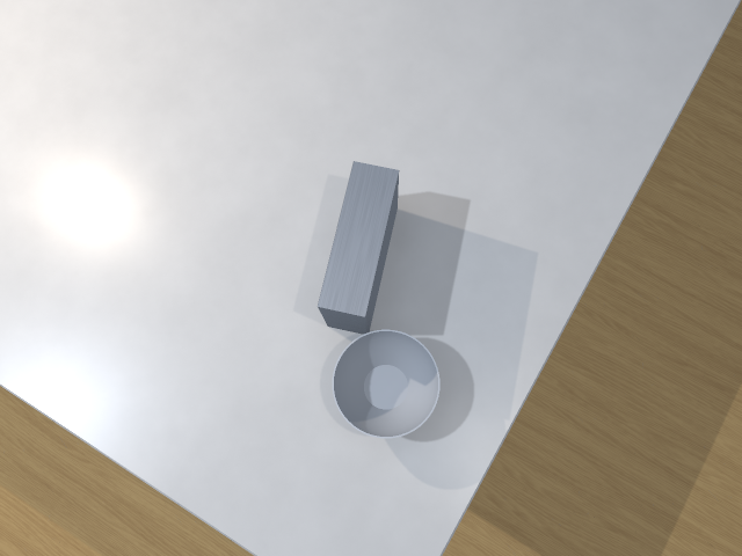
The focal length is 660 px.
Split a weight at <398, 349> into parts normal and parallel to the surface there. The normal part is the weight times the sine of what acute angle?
about 32 deg

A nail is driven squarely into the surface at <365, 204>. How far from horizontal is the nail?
about 90 deg

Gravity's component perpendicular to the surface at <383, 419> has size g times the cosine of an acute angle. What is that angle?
about 55 deg

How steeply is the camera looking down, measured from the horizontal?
about 76 deg

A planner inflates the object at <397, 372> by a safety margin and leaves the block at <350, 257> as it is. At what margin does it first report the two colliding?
about 5 mm

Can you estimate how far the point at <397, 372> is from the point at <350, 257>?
about 137 mm

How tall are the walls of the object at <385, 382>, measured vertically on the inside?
about 45 mm

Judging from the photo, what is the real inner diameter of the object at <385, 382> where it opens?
about 94 mm

